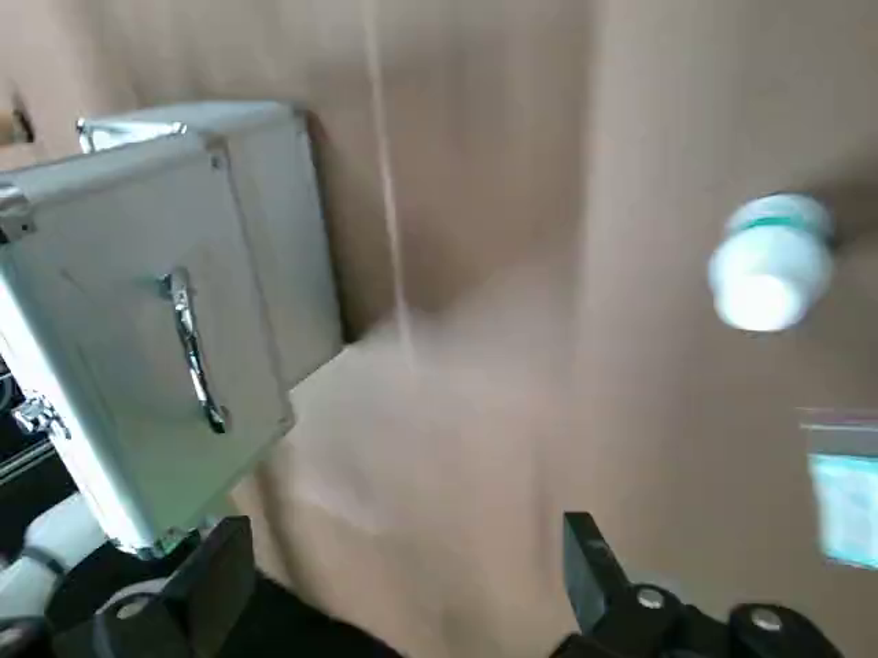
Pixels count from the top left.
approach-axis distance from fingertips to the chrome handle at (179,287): 0.193m.
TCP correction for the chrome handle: 0.161m to the left, then 0.061m up.
